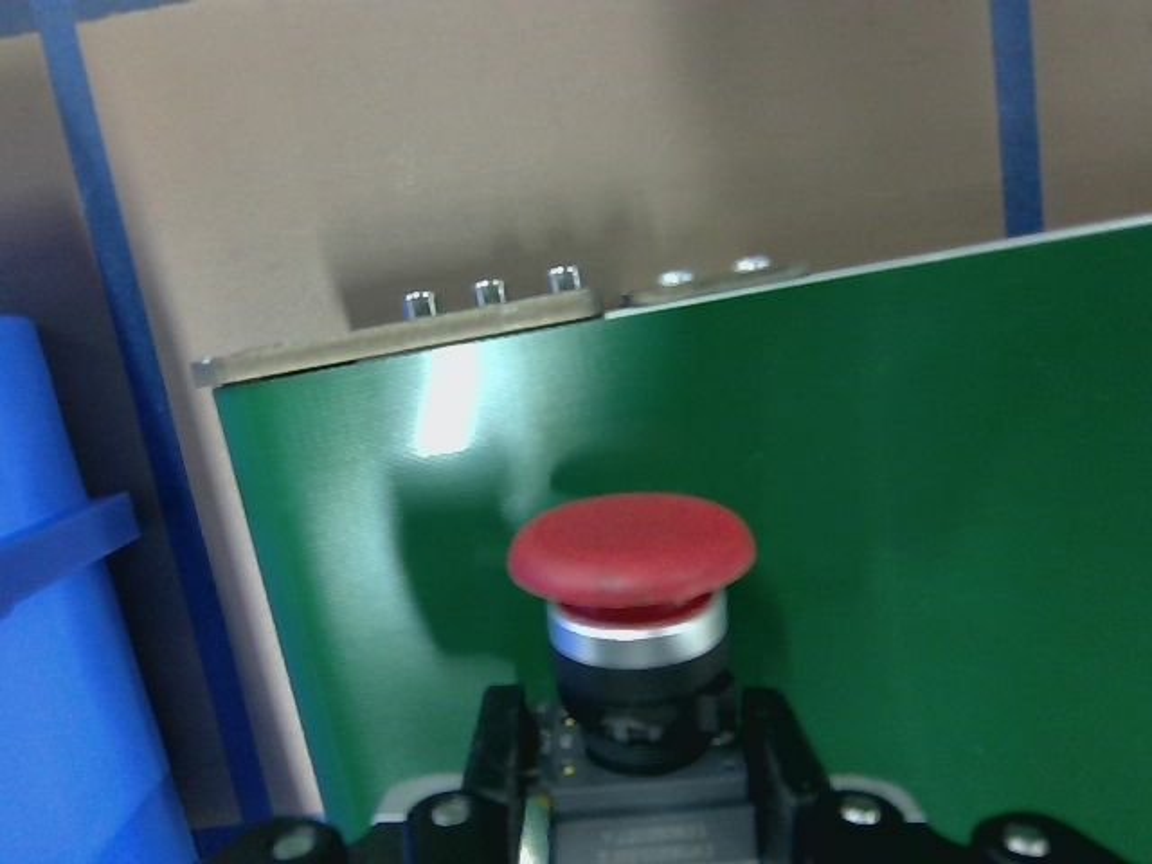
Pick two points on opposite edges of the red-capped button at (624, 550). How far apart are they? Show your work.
Real size ~ 4.3 cm
Edges: (509, 555), (754, 546)
Size in pixels = sqrt((754 - 509)**2 + (555 - 546)**2) = 245 px
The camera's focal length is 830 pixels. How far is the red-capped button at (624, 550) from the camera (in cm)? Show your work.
Distance from the camera = focal length * real size / size in pixels = 830 * 4.3 / 245 = 14.6 cm
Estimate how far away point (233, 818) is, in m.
0.255
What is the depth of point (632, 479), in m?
0.163
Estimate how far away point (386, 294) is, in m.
0.225
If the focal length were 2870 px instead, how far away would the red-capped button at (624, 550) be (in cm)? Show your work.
Distance from the camera = focal length * real size / size in pixels = 2870 * 4.3 / 245 = 50.4 cm
